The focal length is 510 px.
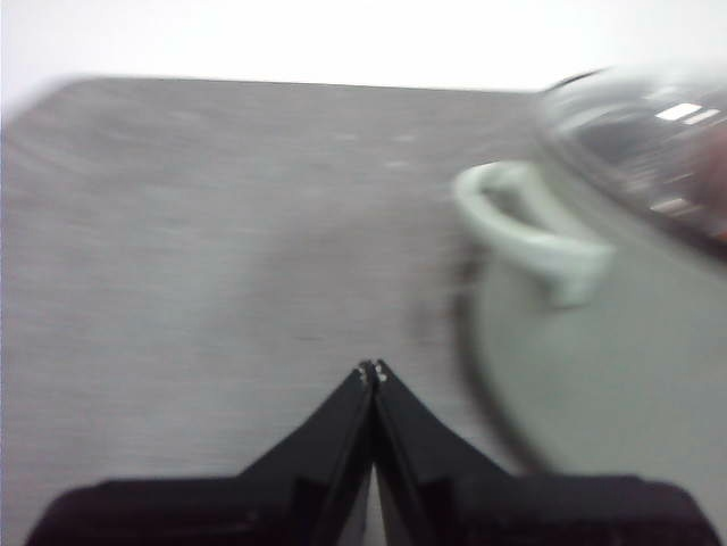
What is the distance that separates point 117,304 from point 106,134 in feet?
0.97

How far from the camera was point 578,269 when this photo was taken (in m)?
0.18

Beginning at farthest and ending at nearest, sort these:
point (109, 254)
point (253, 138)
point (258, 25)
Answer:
point (258, 25) → point (253, 138) → point (109, 254)

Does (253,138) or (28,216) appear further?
(253,138)

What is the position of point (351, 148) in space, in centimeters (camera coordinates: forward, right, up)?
(54.5, -2.2, 13.2)

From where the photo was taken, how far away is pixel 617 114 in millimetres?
289

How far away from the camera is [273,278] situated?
35.0 cm

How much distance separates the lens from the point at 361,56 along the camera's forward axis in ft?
2.34

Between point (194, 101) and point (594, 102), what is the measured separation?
504mm

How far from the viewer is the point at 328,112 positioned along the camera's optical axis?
2.082 feet

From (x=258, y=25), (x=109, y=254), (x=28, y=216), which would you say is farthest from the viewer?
(x=258, y=25)

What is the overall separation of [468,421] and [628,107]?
19.5 cm

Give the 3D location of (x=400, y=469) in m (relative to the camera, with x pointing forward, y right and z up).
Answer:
(0.084, 0.005, -0.032)

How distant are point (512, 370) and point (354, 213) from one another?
228 mm

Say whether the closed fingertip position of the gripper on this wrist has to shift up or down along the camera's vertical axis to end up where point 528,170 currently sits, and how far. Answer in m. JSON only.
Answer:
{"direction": "up", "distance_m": 0.072}

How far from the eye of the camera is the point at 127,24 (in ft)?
2.18

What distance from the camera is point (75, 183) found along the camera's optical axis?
0.44 meters

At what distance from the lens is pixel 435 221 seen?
0.43 m

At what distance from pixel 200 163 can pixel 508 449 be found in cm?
38.4

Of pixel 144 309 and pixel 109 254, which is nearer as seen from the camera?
pixel 144 309

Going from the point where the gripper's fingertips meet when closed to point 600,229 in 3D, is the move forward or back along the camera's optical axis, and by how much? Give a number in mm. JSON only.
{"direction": "forward", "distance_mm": 48}

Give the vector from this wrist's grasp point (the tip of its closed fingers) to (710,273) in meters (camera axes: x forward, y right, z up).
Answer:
(0.019, 0.099, 0.027)

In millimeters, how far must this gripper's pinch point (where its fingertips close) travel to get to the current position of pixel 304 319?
190

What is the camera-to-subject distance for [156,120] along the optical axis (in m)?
0.58

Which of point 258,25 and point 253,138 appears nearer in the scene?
point 253,138

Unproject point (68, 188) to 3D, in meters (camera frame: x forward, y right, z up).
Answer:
(0.438, -0.256, 0.072)

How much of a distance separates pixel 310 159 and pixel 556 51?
1.446ft
